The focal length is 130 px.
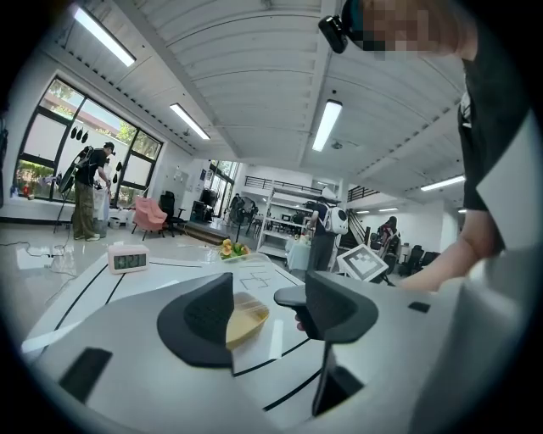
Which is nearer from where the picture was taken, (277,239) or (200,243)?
(200,243)

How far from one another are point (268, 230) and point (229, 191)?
2.051 m

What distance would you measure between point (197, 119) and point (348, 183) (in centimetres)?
420.9

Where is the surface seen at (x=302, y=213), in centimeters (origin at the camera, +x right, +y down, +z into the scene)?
(78.5, -2.3, 311.4)

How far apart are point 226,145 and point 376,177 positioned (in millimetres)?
4449

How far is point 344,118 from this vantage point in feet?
5.308

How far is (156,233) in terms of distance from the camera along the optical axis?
2.495 meters

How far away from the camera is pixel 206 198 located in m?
4.251

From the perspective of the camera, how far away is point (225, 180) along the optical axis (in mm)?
4204

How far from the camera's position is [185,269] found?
41.2 centimetres

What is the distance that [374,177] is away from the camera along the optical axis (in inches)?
121.96

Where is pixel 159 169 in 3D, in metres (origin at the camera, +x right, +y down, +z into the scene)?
(-2.939, -1.166, 2.640)

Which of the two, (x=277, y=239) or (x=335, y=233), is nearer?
(x=335, y=233)

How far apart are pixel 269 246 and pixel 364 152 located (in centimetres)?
319.7

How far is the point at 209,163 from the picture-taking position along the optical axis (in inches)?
166.34

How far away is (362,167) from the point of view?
2863 millimetres

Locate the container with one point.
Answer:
[247,315]

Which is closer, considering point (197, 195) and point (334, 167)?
point (334, 167)
